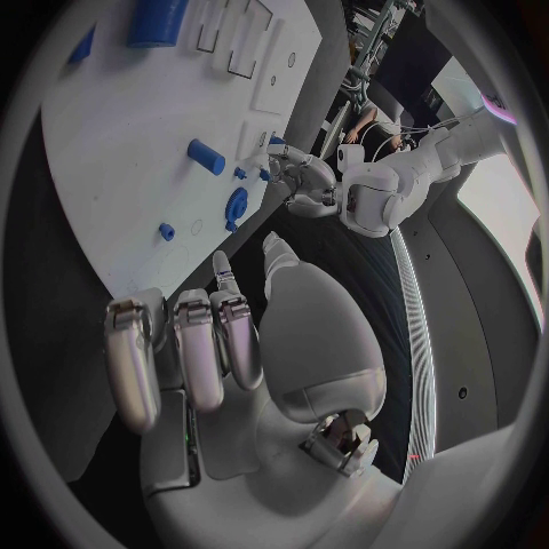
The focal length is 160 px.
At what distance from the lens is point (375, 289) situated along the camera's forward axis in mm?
1333

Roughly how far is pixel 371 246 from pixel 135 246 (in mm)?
2270

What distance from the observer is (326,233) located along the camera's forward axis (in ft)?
4.581

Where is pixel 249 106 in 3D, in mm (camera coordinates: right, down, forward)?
(-27, -183, 162)

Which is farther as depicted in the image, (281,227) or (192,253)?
(281,227)

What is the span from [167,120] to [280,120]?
240 mm

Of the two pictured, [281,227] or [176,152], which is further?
[281,227]

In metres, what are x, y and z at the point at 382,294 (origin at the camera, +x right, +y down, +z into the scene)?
(1.180, 0.171, 1.358)

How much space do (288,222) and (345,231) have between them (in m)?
0.839

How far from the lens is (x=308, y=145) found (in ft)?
1.752

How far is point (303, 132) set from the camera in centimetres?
40.7

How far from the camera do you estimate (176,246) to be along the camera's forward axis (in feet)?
0.635

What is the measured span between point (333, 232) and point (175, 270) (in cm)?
152.3

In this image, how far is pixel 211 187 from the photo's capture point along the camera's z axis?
192 millimetres

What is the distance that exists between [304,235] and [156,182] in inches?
47.50

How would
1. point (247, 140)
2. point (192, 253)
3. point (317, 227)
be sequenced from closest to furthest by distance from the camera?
point (247, 140) → point (192, 253) → point (317, 227)

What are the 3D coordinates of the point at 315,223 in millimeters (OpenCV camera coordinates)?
(425, -382, 1389)

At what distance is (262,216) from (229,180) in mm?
318

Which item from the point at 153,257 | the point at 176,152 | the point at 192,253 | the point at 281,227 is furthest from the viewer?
the point at 281,227

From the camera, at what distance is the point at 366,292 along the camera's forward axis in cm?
123.6

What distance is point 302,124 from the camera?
36.1cm

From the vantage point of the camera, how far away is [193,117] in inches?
4.01

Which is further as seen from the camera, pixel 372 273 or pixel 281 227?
pixel 372 273
